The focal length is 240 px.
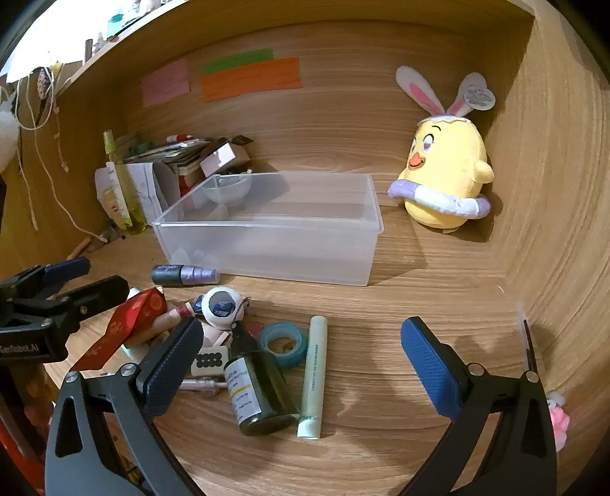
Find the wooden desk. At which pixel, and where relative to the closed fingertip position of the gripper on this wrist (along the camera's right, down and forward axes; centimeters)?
(381, 401), offset (6.0, 7.4, 1.7)

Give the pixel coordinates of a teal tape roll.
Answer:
(284,343)

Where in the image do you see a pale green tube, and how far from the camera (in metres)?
(313, 377), 0.157 metres

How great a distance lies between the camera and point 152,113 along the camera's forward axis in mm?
407

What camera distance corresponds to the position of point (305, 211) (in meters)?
0.374

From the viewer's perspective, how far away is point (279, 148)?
42.7 centimetres

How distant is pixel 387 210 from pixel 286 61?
32.8cm

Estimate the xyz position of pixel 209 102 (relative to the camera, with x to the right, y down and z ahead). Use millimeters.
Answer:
(-188, -313, 387)

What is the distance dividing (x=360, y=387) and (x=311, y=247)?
0.134 m

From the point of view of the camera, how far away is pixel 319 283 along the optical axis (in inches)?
10.13

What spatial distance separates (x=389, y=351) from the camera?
7.14 inches

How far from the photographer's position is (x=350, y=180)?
33.1 cm

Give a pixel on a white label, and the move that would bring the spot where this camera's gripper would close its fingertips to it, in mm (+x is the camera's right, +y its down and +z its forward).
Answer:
(243, 392), offset (-36, 49, -3)

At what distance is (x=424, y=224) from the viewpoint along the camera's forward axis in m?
0.316

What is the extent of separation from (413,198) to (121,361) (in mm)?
391

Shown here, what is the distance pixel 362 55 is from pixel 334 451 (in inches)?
20.19

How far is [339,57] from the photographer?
29.9 cm

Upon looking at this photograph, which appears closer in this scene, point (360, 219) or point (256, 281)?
point (256, 281)

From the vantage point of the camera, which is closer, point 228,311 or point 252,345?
point 252,345

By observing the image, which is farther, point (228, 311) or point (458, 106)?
point (458, 106)

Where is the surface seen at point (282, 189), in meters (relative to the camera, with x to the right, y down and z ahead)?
(-0.028, -0.101, 0.358)
